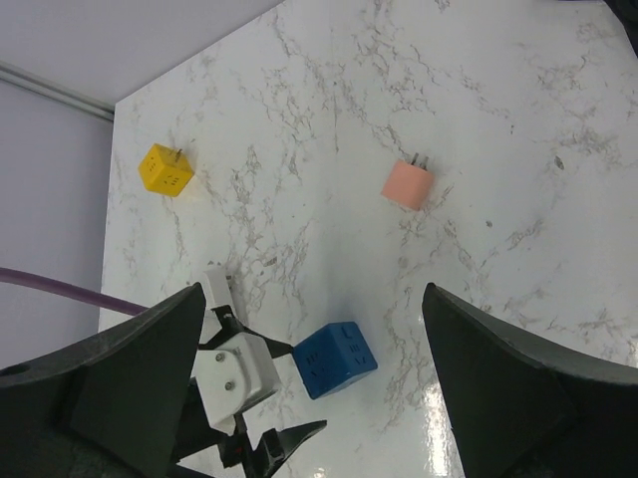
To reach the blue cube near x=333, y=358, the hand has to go right.
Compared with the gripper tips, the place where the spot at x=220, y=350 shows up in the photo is lower.
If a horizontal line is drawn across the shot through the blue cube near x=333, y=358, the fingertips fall above it.
